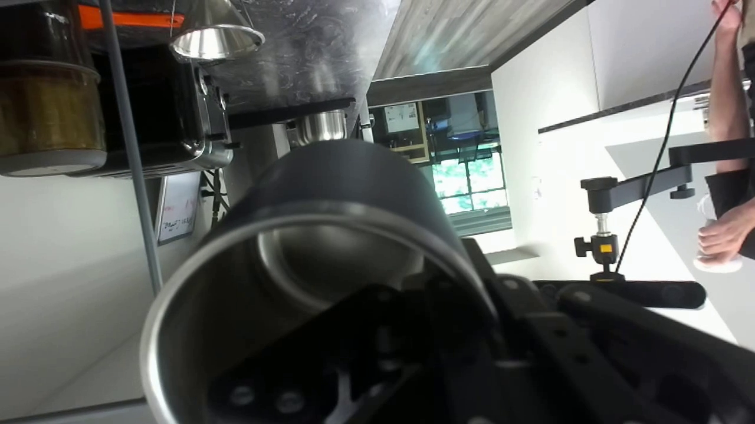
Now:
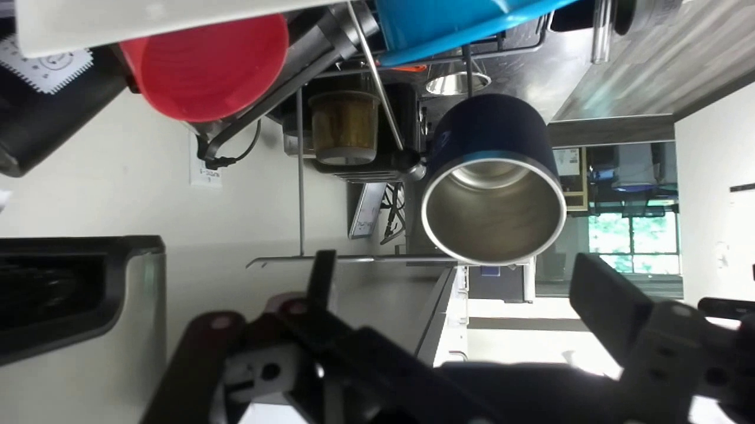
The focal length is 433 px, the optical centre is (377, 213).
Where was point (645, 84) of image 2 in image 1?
[463, 38]
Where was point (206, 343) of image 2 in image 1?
on the gripper
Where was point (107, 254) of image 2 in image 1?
out of view
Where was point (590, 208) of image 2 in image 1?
[431, 158]
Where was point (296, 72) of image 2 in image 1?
out of view
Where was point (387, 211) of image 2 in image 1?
[210, 199]
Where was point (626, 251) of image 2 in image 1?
[465, 191]
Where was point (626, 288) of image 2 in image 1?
on the gripper
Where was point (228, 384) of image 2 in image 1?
on the gripper
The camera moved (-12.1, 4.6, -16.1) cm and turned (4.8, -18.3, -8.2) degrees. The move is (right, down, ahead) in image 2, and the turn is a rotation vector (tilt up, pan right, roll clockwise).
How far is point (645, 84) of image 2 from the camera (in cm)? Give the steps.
Match in image 1: (463, 38)
Lens distortion: small
Without the rotation = (463, 38) rotated by (-4.8, 18.3, 8.2) degrees = (642, 85)
Shift in x = 642 − 645 = -3 px, too small to triangulate
Depth ≈ 380.7 cm
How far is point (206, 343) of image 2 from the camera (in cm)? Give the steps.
Match in image 1: it moves with the camera, so can't triangulate
Depth ≈ 9.8 cm
